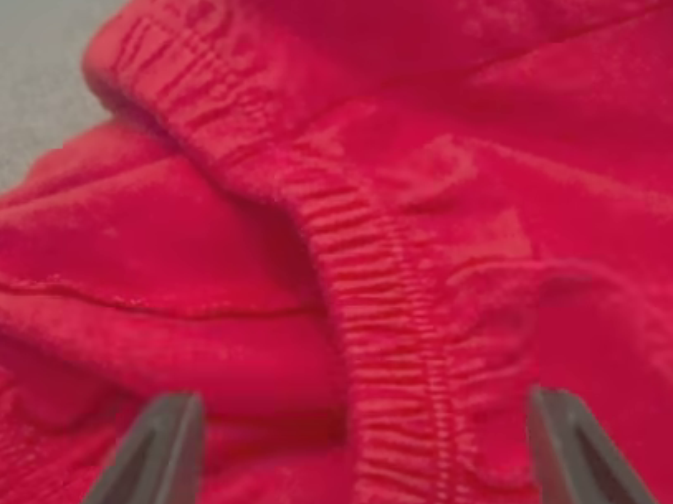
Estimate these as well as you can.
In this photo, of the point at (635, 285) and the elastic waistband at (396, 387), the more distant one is the point at (635, 285).
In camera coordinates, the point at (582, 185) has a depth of six inches.
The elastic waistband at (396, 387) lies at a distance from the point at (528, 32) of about four inches.
